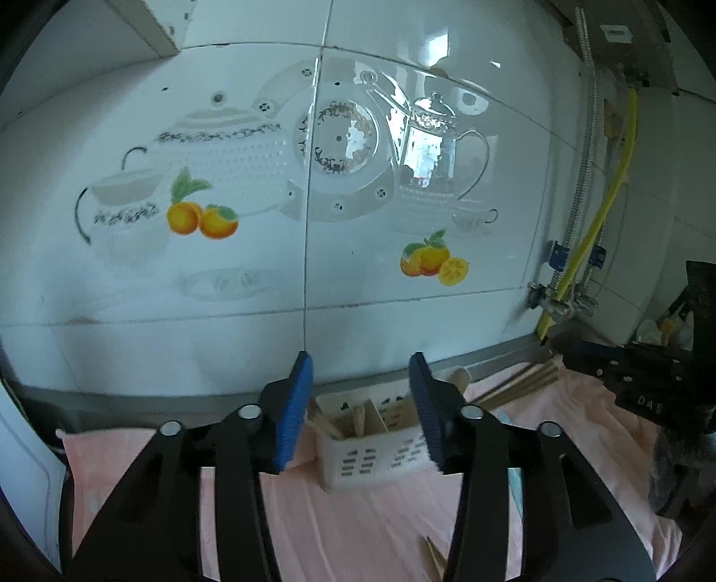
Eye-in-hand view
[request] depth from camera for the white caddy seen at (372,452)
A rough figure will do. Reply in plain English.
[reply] Depth: 0.25 metres.
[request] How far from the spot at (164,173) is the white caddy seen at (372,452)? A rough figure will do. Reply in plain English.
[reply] Somewhere around 0.33 metres.
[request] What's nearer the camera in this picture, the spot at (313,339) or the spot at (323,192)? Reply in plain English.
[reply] That would be the spot at (323,192).
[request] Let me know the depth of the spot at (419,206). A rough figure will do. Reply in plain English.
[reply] About 0.26 metres.
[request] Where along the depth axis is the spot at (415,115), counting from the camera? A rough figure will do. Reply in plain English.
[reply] Its depth is about 0.22 metres.
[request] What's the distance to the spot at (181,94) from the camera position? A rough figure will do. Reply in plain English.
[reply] That's 0.14 metres.
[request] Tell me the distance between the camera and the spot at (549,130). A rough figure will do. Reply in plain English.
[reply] The camera is 0.28 metres from the spot at (549,130).
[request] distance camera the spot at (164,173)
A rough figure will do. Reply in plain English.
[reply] 0.17 metres.
